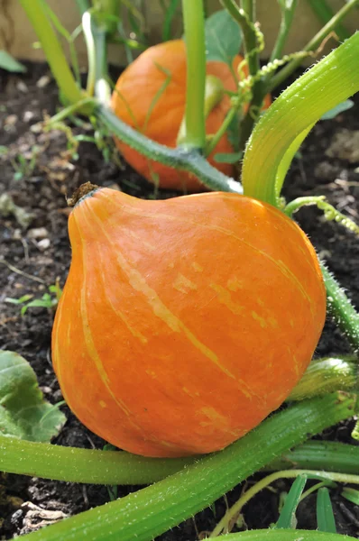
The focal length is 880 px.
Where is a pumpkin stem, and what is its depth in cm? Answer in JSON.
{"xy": [208, 104], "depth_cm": 80.1}
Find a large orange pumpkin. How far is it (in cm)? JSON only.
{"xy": [182, 318], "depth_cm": 56.3}
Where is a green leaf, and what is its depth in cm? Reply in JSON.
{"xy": [222, 37], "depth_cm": 81.5}
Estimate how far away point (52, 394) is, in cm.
69.3
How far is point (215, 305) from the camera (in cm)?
56.4
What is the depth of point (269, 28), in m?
0.949
